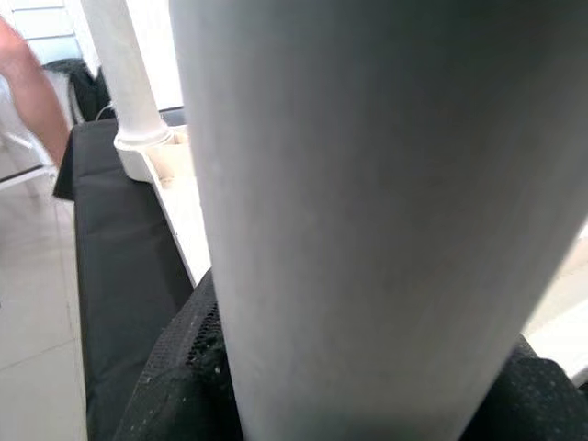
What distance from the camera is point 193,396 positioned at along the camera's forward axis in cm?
5.7

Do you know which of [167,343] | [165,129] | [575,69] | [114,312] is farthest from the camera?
[165,129]

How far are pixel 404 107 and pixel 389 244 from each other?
0.016 meters

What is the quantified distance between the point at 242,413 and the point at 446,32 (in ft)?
0.204

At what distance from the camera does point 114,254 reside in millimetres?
277

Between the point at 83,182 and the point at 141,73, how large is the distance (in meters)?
0.122

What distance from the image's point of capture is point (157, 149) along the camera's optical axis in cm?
33.7

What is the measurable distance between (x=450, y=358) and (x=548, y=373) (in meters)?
0.022

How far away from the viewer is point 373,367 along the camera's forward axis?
0.055 metres

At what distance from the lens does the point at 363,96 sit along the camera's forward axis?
1.48 inches

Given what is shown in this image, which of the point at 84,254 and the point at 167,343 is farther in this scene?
the point at 84,254

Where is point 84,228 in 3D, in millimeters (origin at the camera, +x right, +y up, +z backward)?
(-172, -8, -303)

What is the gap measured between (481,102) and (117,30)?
0.344 metres

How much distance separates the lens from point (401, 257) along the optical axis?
0.045 metres

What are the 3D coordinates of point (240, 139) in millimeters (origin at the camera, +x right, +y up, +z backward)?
(-6, 9, -44)

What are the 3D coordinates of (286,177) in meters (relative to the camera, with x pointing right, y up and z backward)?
(-0.001, 0.005, -0.044)

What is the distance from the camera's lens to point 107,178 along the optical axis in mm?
368

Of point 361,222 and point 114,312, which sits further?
point 114,312

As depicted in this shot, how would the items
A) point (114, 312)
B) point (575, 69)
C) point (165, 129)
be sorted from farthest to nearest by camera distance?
point (165, 129)
point (114, 312)
point (575, 69)

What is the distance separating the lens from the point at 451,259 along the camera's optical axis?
0.149ft

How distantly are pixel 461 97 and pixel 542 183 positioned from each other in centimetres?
1.5

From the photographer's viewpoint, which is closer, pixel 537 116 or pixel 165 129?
pixel 537 116

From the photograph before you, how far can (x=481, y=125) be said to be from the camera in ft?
0.123
